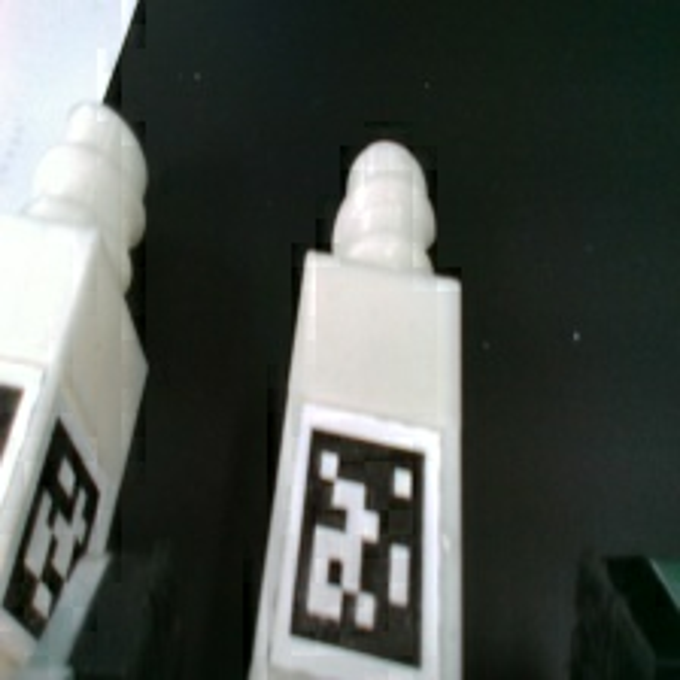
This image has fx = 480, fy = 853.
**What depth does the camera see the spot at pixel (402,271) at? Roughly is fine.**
9 centimeters.

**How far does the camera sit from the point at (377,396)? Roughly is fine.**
8 centimeters.

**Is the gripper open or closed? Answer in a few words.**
It looks open.

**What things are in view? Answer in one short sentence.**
Two white blocks with ribbed, rounded tips and black-and-white square-patterned markers, a dark surface, a pale area in a corner, and dark gripper parts at the bottom edge.

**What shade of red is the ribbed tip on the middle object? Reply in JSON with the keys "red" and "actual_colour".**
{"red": false, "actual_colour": "white"}

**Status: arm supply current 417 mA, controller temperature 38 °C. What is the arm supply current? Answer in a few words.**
417 mA

